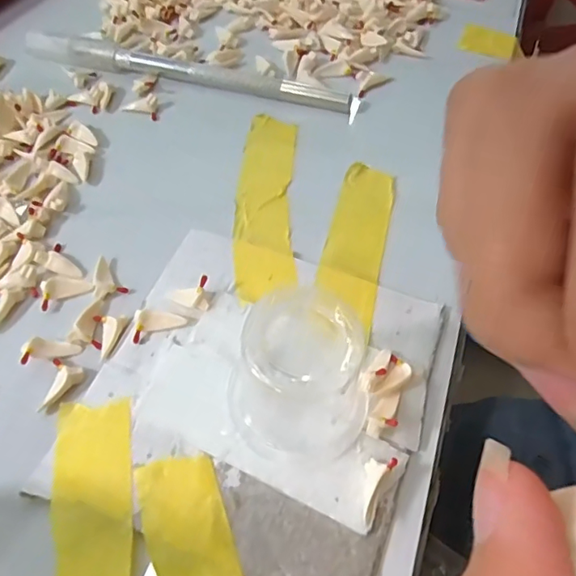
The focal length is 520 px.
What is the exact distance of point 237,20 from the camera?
0.250 meters

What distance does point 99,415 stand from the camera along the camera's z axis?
0.480 feet

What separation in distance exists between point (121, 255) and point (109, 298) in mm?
18

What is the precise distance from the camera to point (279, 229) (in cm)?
18.5

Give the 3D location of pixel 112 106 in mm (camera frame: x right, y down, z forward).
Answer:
(-75, -77, 222)

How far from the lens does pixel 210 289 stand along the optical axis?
0.554ft

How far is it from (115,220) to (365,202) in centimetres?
9.1

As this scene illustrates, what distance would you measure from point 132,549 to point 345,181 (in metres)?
0.138

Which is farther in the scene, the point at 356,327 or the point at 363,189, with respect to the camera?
the point at 363,189

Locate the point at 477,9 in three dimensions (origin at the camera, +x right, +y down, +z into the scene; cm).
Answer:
(9.5, -13.9, 26.1)

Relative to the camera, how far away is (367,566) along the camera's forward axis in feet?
0.416

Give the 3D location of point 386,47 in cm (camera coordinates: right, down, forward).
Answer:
(4.4, -10.9, 23.6)

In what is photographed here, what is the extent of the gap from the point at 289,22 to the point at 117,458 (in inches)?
8.24

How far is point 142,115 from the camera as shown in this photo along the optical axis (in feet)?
0.712

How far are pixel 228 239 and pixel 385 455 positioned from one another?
0.088m

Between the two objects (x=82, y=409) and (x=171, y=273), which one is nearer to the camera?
(x=82, y=409)

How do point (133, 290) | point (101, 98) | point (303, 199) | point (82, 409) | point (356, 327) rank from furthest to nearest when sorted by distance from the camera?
1. point (101, 98)
2. point (303, 199)
3. point (133, 290)
4. point (82, 409)
5. point (356, 327)

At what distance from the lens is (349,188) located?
0.194 metres

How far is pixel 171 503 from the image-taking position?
132 millimetres

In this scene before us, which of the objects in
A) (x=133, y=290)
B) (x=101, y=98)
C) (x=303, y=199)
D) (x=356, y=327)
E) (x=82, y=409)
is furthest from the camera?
(x=101, y=98)

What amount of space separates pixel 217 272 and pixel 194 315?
0.058ft

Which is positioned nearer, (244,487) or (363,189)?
(244,487)

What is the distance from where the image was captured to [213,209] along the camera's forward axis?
0.191 m
